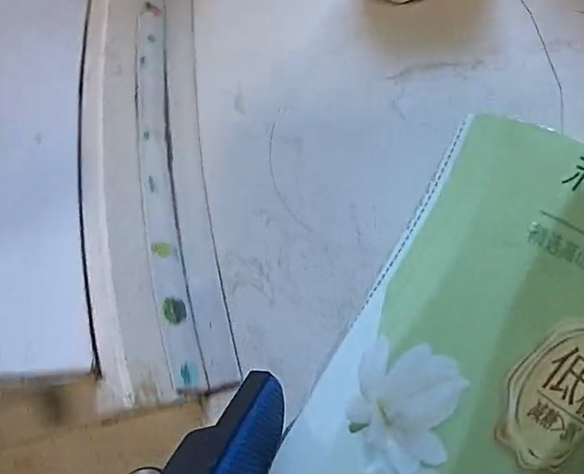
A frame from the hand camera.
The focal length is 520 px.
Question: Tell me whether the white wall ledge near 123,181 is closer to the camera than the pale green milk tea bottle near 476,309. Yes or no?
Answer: no

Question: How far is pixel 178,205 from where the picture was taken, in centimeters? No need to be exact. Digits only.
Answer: 22

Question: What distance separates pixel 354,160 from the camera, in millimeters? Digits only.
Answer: 173

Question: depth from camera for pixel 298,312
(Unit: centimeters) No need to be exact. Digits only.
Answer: 18

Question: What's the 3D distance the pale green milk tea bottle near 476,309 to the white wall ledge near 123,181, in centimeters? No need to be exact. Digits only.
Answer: 16

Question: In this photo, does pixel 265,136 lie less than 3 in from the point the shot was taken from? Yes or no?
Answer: no

